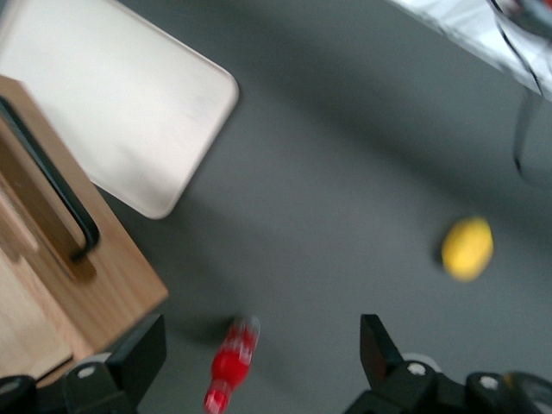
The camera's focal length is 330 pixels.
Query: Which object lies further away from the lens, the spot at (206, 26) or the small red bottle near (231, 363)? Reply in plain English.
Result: The spot at (206, 26) is farther.
